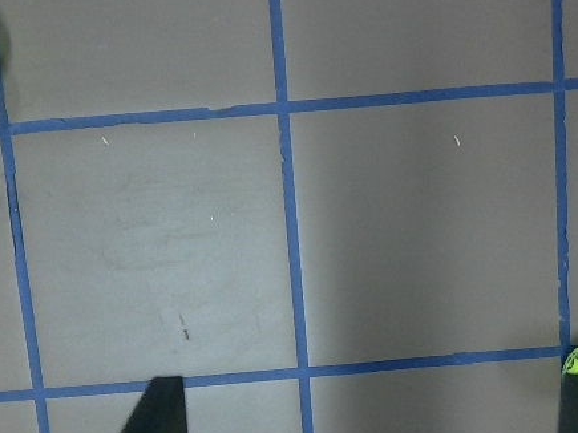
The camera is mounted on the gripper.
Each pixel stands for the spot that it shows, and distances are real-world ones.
| the point at <80, 169> distance from the point at <541, 136> | 40.0 cm |
| measured depth of the point at <269, 71> | 53.5 cm |
| the point at <500, 136> camera range | 53.2 cm |
| measured depth of the point at <80, 169> | 54.8 cm |
| measured depth of the point at <91, 9> | 53.6 cm |
| the point at <366, 245> depth (from camera) | 54.4 cm |
| the point at <541, 136> range from camera | 53.0 cm |
